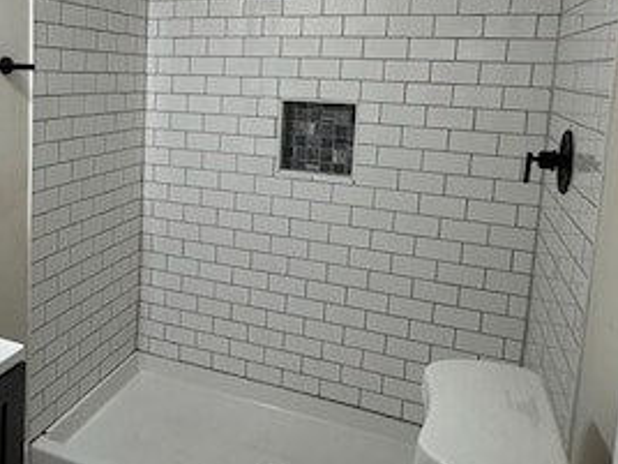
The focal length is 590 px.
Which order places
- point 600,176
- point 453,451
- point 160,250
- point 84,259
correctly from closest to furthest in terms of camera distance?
point 453,451 < point 600,176 < point 84,259 < point 160,250

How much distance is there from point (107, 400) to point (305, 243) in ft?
3.52

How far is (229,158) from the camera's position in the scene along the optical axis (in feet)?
8.15

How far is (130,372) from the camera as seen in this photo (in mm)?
2731

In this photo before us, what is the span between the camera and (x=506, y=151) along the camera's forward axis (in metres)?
2.27

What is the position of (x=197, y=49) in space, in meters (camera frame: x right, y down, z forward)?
(-0.47, -0.77, 2.39)

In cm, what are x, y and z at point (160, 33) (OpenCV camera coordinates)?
(-64, -86, 241)

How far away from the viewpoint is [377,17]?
2244 millimetres

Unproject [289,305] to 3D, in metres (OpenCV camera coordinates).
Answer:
(-0.11, 0.29, 2.60)

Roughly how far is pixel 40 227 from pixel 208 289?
2.97 ft

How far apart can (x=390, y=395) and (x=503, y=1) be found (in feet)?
5.03

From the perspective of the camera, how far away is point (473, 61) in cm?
223

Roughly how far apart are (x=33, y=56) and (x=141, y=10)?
0.74 metres

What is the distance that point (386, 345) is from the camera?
2.56 metres

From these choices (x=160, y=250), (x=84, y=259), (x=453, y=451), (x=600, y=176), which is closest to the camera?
(x=453, y=451)

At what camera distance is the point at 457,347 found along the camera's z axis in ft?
8.15

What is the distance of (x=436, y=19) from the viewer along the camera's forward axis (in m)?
2.21

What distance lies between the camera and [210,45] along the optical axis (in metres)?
2.37

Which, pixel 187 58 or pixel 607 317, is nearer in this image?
pixel 607 317

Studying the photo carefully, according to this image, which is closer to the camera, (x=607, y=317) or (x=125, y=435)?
(x=607, y=317)

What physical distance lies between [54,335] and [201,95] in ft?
3.70

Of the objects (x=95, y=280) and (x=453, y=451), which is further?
(x=95, y=280)

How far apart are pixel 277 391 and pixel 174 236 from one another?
78 centimetres
